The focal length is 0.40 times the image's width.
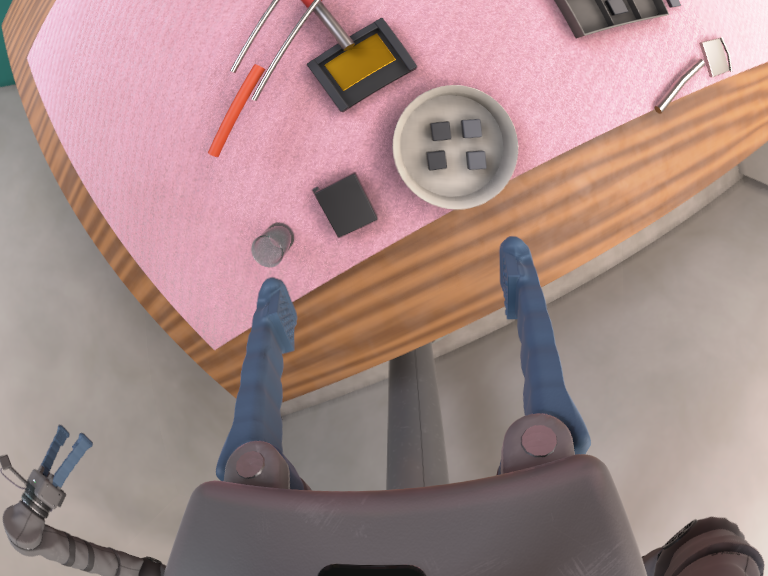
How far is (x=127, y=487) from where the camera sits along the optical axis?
0.735 metres

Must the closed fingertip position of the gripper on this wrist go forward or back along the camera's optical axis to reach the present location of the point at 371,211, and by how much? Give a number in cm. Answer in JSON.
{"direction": "forward", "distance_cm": 21.1}

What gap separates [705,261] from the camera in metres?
0.829

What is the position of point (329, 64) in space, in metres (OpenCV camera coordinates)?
(-0.066, -0.272, 0.297)

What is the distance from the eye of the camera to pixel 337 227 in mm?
397

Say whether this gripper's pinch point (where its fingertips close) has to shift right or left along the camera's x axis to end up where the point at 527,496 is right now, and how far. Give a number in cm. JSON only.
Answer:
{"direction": "right", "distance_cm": 2.1}

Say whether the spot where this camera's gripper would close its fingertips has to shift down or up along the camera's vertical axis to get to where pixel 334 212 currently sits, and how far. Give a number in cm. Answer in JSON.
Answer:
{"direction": "up", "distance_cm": 9.4}

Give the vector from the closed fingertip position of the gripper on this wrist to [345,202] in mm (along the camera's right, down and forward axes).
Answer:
(-55, -105, 204)

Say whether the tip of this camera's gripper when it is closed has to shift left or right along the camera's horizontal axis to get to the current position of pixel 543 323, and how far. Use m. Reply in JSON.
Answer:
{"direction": "right", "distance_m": 0.053}

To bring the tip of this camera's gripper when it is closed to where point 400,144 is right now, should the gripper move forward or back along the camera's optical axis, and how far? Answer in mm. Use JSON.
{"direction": "forward", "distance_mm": 180}

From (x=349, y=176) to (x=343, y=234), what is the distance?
7.9 centimetres

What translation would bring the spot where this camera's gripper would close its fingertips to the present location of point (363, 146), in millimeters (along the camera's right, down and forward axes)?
(-31, -177, 186)

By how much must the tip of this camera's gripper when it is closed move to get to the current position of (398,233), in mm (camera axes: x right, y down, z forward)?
(15, -72, 247)

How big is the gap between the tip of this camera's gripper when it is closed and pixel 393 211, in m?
0.252

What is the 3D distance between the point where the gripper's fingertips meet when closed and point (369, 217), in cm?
23.4

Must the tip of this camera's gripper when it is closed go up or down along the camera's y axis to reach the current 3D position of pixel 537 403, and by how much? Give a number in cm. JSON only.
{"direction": "down", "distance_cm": 3.7}

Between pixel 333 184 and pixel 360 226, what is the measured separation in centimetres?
6.7

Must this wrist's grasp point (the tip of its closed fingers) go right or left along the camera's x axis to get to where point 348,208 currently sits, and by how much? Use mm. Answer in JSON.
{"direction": "left", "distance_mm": 51}

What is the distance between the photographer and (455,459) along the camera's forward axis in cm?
100.5

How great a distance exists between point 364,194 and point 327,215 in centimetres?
5.6
